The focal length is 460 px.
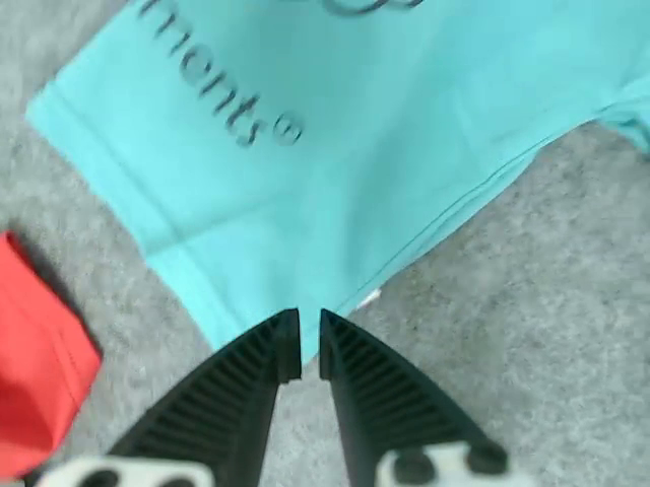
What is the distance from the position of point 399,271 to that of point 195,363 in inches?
4.31

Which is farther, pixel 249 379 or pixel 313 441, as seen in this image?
pixel 313 441

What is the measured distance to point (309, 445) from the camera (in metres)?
0.23

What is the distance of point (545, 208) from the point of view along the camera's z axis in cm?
19.8

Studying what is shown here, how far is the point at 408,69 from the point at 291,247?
90mm

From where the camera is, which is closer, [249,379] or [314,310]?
[249,379]

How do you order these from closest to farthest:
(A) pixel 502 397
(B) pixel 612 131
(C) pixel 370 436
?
(C) pixel 370 436
(B) pixel 612 131
(A) pixel 502 397

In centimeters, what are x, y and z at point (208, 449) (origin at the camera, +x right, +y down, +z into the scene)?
(-2.1, 3.7, 8.3)

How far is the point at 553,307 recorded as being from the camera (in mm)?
208

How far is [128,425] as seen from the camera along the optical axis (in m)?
0.24

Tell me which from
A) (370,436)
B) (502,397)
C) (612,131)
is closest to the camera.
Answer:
(370,436)

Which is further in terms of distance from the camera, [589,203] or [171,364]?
[171,364]

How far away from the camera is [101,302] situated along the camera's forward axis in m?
0.22

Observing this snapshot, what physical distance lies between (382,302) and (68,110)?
0.536ft

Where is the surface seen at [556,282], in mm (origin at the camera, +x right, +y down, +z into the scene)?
(104, 17, 205)

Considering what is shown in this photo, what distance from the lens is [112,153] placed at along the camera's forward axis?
0.20 meters

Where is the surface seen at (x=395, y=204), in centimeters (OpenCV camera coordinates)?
(3.2, -1.8, 20.1)

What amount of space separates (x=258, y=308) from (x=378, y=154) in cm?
8.7

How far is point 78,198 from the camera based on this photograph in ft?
0.69

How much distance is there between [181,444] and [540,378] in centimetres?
18.6

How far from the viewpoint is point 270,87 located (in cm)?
19.3

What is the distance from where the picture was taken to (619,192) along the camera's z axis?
0.19 m

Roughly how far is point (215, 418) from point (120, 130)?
0.15 meters
